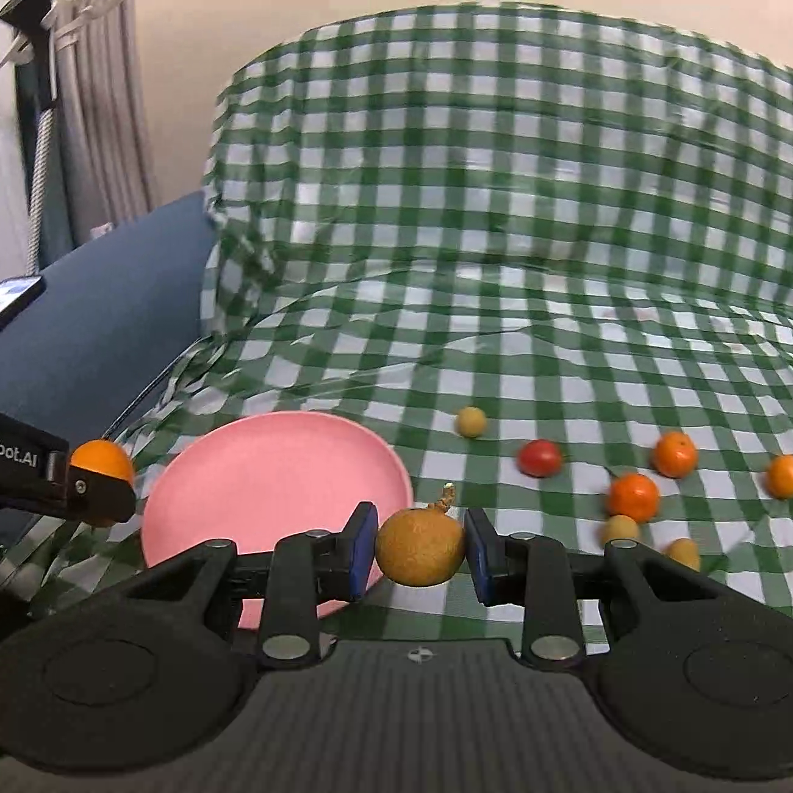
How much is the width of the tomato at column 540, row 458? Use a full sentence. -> The real-world width of the tomato at column 540, row 458 is close to 3.7 cm.
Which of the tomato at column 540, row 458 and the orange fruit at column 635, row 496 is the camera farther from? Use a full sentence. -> Of the tomato at column 540, row 458 and the orange fruit at column 635, row 496, the one farther from the camera is the tomato.
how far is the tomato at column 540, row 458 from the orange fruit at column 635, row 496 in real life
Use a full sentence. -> From the orange fruit at column 635, row 496 to the tomato at column 540, row 458 it is 8.3 cm.
